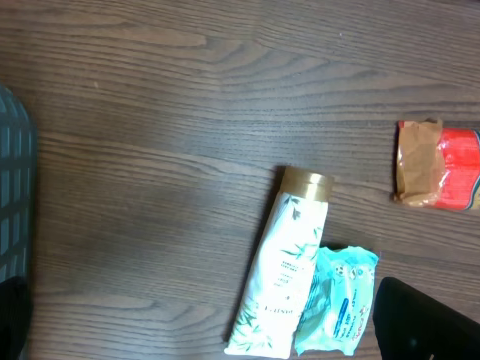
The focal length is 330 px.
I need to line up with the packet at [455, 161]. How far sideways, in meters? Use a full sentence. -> The lateral offset of the packet at [455, 161] from the gripper fingertips is 0.264 meters right.
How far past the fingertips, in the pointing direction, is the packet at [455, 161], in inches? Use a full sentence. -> Looking down the gripper's axis, the fingertips are behind the packet at [455, 161] by 9.3 inches.
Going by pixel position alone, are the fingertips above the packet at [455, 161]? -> No.
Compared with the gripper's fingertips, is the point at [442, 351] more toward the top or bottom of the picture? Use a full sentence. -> The point at [442, 351] is closer to the bottom edge than the gripper's fingertips.
